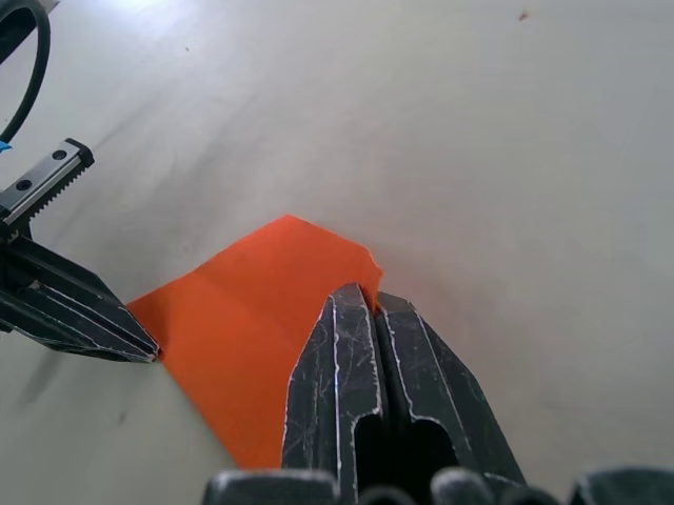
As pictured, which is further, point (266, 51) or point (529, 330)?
point (266, 51)

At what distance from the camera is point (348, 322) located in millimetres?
76

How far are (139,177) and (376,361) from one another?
8.48 inches

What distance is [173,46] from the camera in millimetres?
319

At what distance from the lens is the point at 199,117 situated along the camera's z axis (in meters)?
0.243

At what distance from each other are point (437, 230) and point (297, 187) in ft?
0.217

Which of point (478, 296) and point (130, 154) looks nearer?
point (478, 296)

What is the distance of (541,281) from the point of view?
114mm

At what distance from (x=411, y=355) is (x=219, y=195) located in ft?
0.492

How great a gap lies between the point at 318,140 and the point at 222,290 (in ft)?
0.265

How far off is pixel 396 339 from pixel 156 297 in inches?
5.34

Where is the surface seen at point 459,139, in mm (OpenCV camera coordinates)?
(45, -41, 152)

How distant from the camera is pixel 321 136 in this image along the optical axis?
7.33 inches

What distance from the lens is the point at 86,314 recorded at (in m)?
0.150

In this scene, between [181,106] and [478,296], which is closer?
[478,296]

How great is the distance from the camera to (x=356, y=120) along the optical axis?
18.2cm

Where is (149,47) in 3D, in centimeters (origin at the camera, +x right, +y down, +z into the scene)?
(-15.7, -16.9, 33.9)

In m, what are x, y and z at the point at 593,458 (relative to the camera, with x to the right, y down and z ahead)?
(0.057, 0.047, 0.091)

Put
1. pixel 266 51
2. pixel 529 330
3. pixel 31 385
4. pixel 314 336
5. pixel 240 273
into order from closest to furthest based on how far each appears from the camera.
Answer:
pixel 314 336 < pixel 529 330 < pixel 240 273 < pixel 31 385 < pixel 266 51

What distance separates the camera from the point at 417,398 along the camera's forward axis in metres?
0.061

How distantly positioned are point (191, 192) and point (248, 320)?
0.327ft

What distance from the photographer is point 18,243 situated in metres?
0.157

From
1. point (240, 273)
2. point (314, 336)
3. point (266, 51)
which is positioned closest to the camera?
point (314, 336)
